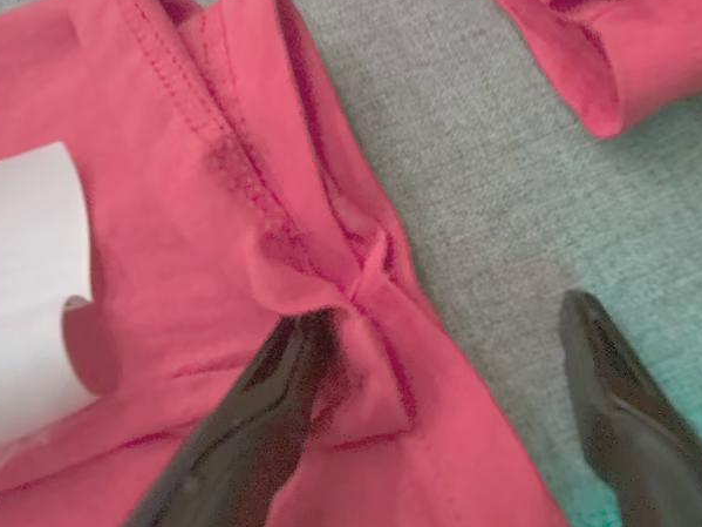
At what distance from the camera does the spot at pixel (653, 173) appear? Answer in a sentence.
From the viewpoint of this photo, the spot at pixel (653, 173) is 9.6 centimetres away.
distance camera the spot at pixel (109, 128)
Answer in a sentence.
The estimated depth of the spot at pixel (109, 128) from the camera is 12.5 centimetres.
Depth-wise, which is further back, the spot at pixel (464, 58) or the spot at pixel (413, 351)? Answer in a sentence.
Between the spot at pixel (464, 58) and the spot at pixel (413, 351), the greater distance from the camera belongs to the spot at pixel (464, 58).
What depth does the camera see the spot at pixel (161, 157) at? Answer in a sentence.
The spot at pixel (161, 157) has a depth from the camera of 11.0 centimetres.
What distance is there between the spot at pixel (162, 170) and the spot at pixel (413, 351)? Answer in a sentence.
The distance separating the spot at pixel (162, 170) and the spot at pixel (413, 351) is roughly 5.6 centimetres.
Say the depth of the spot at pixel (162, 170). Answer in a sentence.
The spot at pixel (162, 170) has a depth from the camera of 11.0 centimetres.
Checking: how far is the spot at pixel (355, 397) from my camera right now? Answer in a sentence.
The photo places the spot at pixel (355, 397) at a depth of 9.4 centimetres.
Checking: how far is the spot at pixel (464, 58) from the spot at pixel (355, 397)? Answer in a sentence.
The Euclidean distance from the spot at pixel (464, 58) to the spot at pixel (355, 397) measures 7.2 centimetres.
